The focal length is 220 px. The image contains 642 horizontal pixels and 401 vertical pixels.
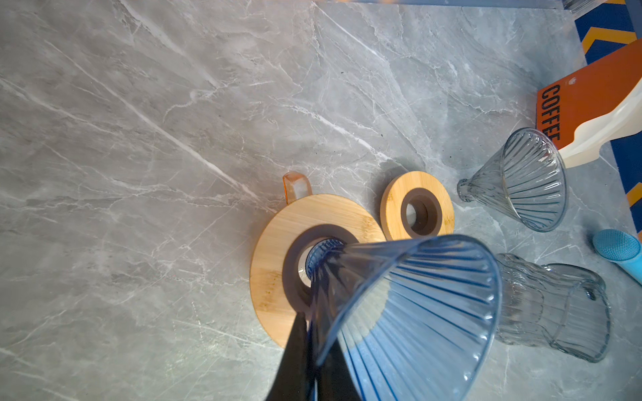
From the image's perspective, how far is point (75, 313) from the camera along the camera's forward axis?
187 millimetres

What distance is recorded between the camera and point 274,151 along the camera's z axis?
251mm

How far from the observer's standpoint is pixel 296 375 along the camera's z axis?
0.203 feet

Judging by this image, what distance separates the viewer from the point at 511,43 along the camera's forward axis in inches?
15.70

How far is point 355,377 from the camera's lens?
6.1cm

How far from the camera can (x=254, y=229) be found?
0.775 ft

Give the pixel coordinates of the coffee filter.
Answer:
(416, 305)

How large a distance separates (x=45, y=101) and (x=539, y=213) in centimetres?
51.4

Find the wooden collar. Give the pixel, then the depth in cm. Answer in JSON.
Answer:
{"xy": [278, 243], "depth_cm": 14.3}

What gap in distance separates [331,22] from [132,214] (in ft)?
1.006

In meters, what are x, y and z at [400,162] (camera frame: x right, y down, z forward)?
(0.117, -0.041, 0.300)

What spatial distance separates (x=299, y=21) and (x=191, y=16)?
0.121 meters

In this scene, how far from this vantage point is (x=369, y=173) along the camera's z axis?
0.932 feet

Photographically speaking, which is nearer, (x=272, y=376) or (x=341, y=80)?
(x=272, y=376)

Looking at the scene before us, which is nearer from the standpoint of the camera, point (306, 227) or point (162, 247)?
point (306, 227)

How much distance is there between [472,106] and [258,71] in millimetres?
327

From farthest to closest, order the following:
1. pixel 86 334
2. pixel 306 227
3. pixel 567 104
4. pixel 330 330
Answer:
pixel 567 104 → pixel 86 334 → pixel 306 227 → pixel 330 330

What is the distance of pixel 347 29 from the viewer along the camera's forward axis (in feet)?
0.978

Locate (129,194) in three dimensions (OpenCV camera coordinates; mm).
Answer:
(-168, -1, 207)
